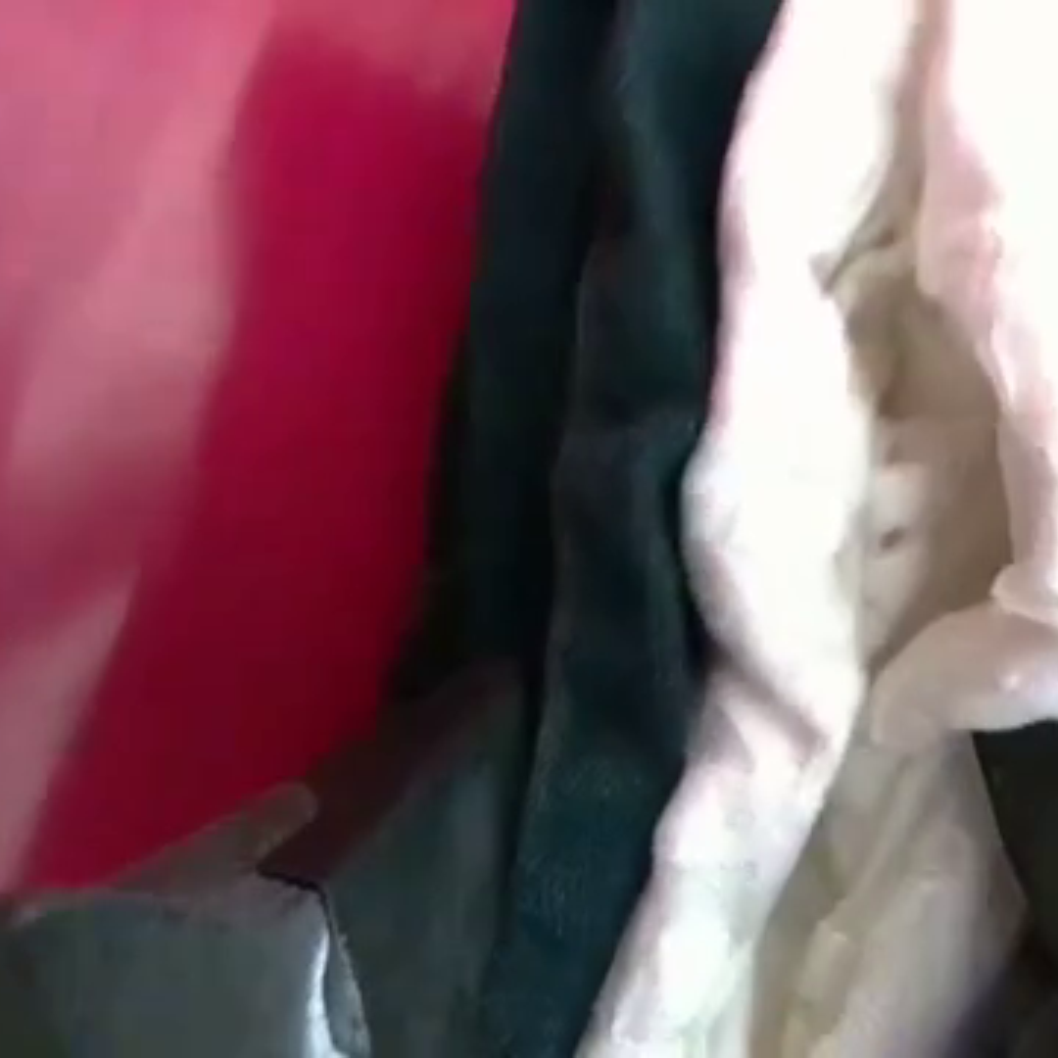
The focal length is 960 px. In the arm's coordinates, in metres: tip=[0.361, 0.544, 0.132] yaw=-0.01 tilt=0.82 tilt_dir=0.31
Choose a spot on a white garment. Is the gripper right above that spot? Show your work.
White garment: at (953, 504)
Where the gripper would land: (754, 704)
Gap right in the image ≈ 0.011 m
Gap up in the image ≈ 0.023 m
Image right, in the arm's axes = (cos(yaw), sin(yaw)) = (cos(-0.01), sin(-0.01)) = (1.000, -0.010)
Image up, in the arm's axes = (-sin(yaw), cos(yaw)) = (0.010, 1.000)
Move = gap right · image right + gap up · image up = 0.011 · (1.000, -0.010) + 0.023 · (0.010, 1.000) = (0.011, 0.023) m
Target = tip + move = (0.361, 0.544) + (0.011, 0.023) = (0.372, 0.567) m
Distance to move = √(0.011² + 0.023²) = 0.025 m
Lined up (within 0.02 m)? 0.025 ≥ 0.02, so no
